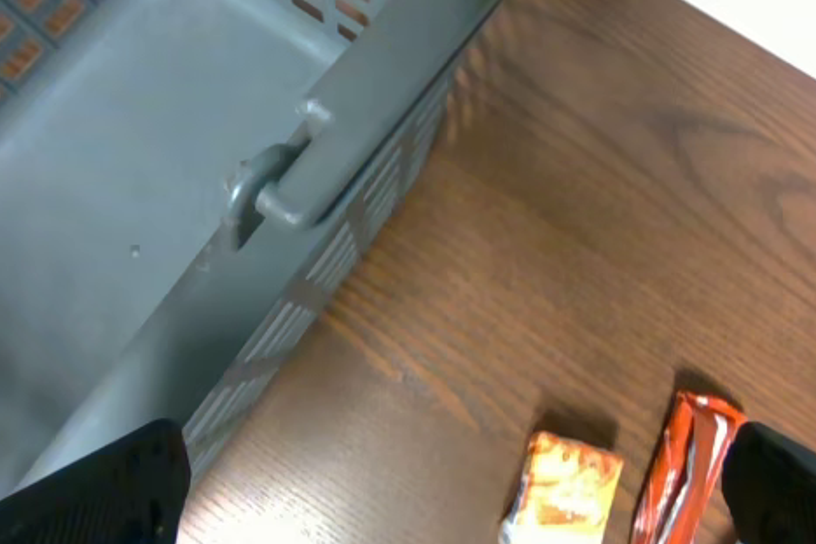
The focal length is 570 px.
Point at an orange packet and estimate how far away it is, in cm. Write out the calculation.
Location: (554, 525)
Opposite edges: (519, 494), (607, 519)
Span in the image = sqrt((607 - 519)**2 + (519 - 494)**2) = 91 px
Actual span ~ 5.2 cm
Depth = focal length * actual span / span in the image = 570 * 5.2 / 91 = 32.6 cm
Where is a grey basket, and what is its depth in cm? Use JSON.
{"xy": [165, 118], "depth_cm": 33.8}
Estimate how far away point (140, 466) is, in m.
0.086
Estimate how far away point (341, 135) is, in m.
0.149
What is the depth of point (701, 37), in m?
0.425
